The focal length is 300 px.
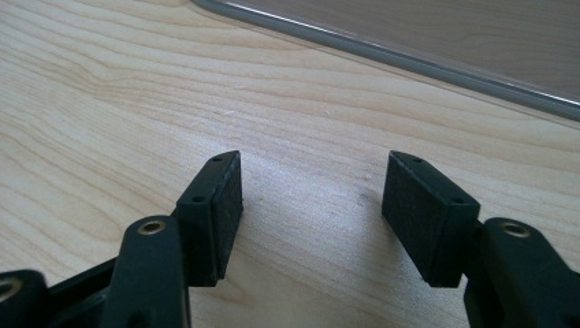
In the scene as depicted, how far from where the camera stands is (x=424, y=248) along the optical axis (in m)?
0.072

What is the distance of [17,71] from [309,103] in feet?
0.464

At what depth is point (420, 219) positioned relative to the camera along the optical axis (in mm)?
74

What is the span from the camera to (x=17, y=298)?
49 millimetres

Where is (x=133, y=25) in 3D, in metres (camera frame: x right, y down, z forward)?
(-0.084, -0.075, 0.160)

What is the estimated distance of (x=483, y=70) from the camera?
0.457ft

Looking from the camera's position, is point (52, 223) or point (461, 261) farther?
point (52, 223)

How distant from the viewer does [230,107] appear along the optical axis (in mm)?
131

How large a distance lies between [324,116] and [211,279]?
83mm

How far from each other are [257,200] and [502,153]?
3.90 inches

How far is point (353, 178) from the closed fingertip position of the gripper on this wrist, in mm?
16

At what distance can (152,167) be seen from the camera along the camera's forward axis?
0.379ft

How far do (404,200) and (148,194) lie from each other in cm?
8.8

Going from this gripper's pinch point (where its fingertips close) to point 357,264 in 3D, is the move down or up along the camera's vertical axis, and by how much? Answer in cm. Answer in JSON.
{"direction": "down", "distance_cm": 2.7}

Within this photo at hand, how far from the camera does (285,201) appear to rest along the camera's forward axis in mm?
108

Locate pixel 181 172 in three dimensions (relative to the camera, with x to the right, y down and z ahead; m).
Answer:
(-0.042, 0.004, 0.114)

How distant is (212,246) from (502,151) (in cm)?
11.8

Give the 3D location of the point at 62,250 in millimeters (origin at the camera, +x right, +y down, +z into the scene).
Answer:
(-77, 29, 100)

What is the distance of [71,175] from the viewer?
4.48 inches

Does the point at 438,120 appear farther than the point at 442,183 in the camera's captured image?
Yes

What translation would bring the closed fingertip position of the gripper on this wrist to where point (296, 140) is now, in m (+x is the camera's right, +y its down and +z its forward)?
(-0.006, -0.016, 0.009)

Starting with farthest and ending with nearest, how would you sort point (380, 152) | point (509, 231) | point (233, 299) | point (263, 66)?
point (263, 66) > point (380, 152) > point (233, 299) > point (509, 231)

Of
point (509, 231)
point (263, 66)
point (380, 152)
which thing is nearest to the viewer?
point (509, 231)

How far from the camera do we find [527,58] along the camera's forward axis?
0.144 m

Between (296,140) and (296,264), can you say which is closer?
(296,264)

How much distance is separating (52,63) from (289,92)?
11.8 cm

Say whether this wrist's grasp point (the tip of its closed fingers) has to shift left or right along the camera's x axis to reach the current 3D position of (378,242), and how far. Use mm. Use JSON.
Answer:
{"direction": "right", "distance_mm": 21}
